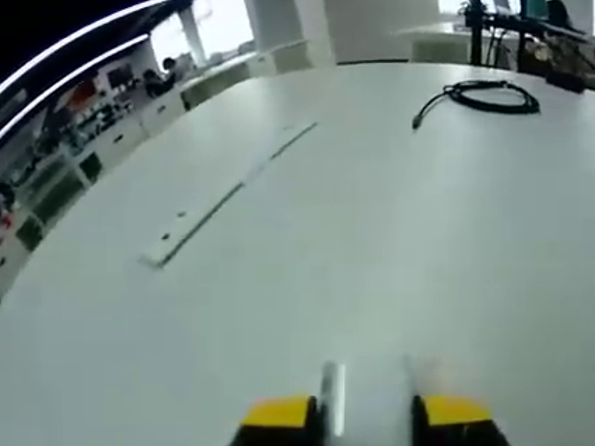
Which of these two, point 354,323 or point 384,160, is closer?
point 354,323

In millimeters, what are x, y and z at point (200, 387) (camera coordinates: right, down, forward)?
(-65, 98, 156)

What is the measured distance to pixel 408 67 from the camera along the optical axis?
63.1 centimetres

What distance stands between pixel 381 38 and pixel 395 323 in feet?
16.02

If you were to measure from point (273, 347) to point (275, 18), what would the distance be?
180.10 inches

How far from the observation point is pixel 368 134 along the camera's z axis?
346mm

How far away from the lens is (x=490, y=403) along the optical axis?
0.10 m

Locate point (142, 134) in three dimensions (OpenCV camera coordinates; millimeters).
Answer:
(-1198, -682, 1945)

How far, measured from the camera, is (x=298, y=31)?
3528 mm

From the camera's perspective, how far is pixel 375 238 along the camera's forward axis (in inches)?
8.13

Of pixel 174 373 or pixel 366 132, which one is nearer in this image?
pixel 174 373

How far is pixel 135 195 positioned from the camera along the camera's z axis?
0.46m

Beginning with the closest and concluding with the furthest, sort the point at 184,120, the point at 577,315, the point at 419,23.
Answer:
the point at 577,315 → the point at 184,120 → the point at 419,23

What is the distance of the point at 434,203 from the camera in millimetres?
218

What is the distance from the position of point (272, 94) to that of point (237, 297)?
62.4 cm

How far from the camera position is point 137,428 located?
143mm

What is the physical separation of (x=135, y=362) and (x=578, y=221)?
0.37 meters

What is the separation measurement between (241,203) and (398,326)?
20.9 centimetres

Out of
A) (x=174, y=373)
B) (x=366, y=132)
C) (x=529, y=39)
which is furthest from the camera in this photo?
(x=529, y=39)

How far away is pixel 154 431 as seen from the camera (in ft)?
0.46

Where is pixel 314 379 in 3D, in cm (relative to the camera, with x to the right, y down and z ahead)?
(0.6, 8.2, 14.1)

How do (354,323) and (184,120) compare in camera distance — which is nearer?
(354,323)

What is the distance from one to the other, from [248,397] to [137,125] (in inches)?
90.54
